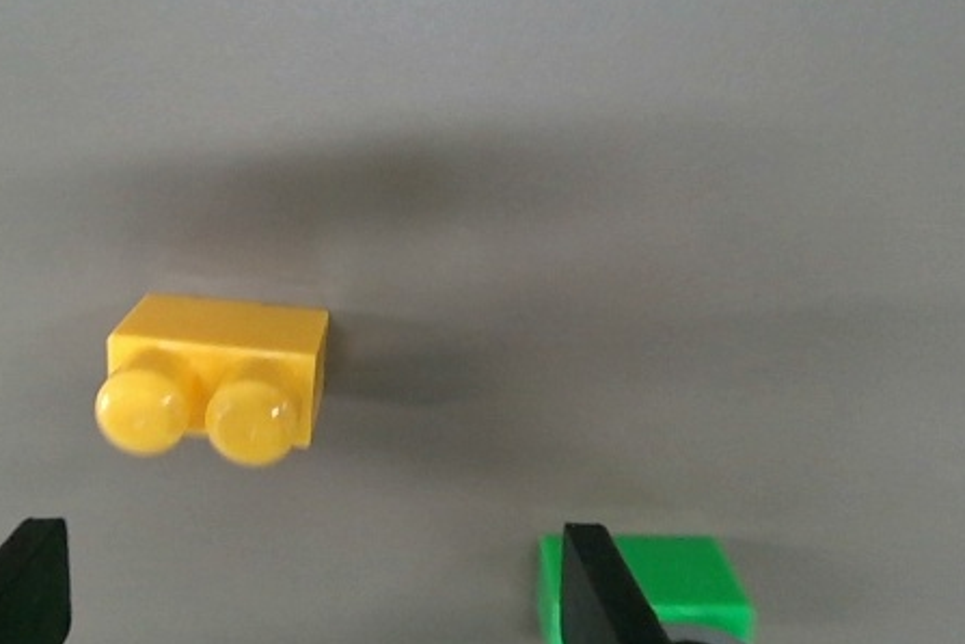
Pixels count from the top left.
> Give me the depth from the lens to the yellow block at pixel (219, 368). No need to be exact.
24 cm
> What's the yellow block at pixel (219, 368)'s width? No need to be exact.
6 cm
